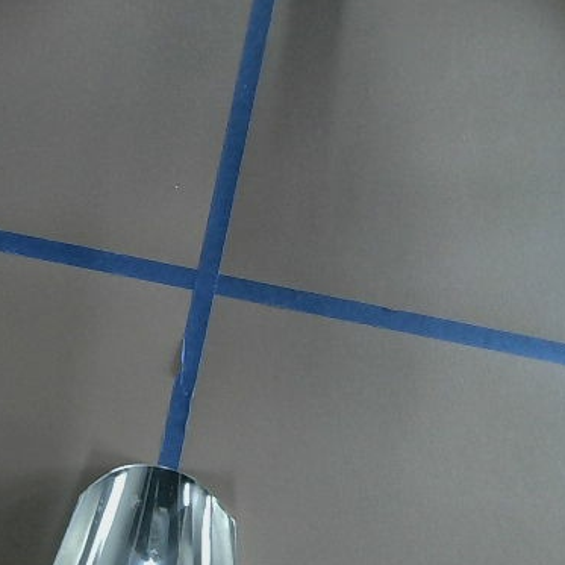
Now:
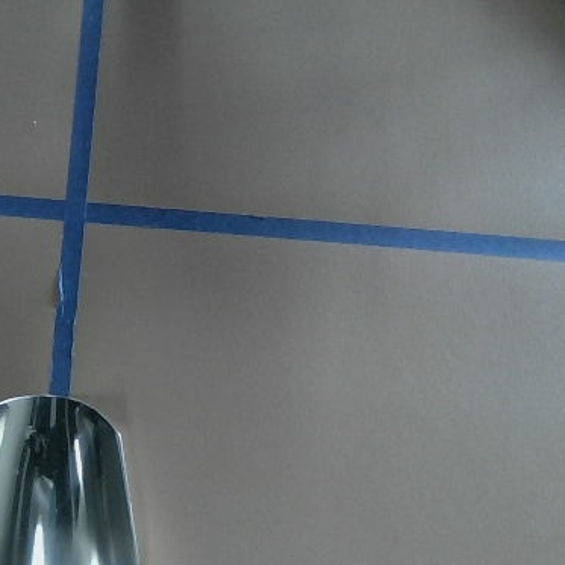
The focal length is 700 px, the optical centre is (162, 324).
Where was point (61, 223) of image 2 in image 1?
[190, 292]
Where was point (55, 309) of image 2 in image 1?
[174, 379]
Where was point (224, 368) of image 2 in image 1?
[338, 459]
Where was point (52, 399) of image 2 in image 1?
[164, 471]
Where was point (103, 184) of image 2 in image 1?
[237, 257]
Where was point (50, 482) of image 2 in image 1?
[158, 555]
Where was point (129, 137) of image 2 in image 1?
[270, 212]
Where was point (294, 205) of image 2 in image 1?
[428, 301]
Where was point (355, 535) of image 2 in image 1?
out of view
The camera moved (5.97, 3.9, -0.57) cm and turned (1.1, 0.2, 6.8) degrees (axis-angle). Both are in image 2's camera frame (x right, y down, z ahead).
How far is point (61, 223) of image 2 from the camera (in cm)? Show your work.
Match in image 1: (190, 292)
Lens distortion: small
With the camera's turn undone = (190, 292) rotated by (-1.1, -0.2, -6.8) degrees = (184, 302)
Disparity in x = 184 - 61 = 123 px
Pixels from centre = 184 - 162 = 22 px
Depth = (focal length × move right - pixels from centre × move ahead) / disparity = (700 × 5.97 - 22 × (-0.57)) / 123 = (4179 - (-12.54)) / 123 = 4191.54 / 123 = 34.1 cm
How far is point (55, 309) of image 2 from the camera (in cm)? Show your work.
Match in image 1: (174, 379)
Lens distortion: small
With the camera's turn undone = (174, 379) rotated by (-1.1, -0.2, -6.8) degrees = (179, 391)
Disparity in x = 179 - 55 = 124 px
Pixels from centre = 179 - 162 = 17 px
Depth = (focal length × move right - pixels from centre × move ahead) / disparity = (700 × 5.97 - 17 × (-0.57)) / 124 = (4179 - (-9.69)) / 124 = 4188.69 / 124 = 33.8 cm
